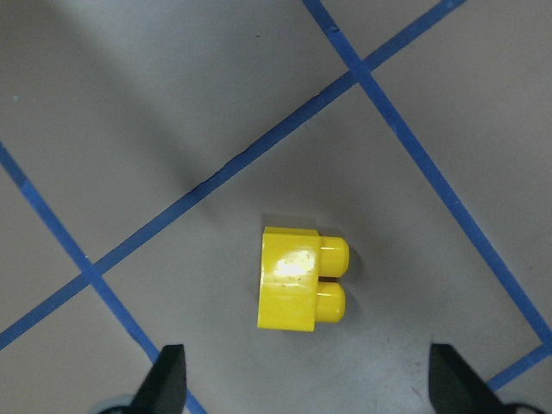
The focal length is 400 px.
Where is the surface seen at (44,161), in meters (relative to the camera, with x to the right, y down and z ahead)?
(-0.163, -0.033, 0.278)

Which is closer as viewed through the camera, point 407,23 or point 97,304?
point 407,23

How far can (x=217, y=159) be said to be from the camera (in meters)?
0.28

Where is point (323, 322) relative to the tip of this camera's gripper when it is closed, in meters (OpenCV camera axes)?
(0.019, 0.023, 0.124)

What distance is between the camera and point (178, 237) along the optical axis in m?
0.28

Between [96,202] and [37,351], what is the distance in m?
0.12

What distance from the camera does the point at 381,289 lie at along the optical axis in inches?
11.07

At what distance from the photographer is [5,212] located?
282 millimetres

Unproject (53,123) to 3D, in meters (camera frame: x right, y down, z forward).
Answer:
(-0.155, -0.059, 0.276)

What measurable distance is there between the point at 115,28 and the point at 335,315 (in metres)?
0.24

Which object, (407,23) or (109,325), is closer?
(407,23)

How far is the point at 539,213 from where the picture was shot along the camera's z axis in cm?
27.4

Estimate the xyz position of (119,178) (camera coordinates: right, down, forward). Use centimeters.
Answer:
(-11.0, -2.1, 27.8)

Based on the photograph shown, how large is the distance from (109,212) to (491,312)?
27.6 cm

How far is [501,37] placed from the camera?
26.5 centimetres

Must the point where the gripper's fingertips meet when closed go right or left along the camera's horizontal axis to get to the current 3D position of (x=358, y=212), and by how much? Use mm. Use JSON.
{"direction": "right", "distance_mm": 43}

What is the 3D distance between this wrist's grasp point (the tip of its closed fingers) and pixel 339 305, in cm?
10.3

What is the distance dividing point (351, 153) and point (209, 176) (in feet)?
0.33

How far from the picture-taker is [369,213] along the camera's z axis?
0.907ft

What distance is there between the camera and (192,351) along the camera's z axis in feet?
0.95

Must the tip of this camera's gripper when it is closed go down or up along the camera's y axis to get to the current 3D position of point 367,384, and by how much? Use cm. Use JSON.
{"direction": "down", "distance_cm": 6.9}

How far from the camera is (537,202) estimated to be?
273 millimetres

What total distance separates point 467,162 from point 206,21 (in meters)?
0.20

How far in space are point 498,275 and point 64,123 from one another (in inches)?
12.56
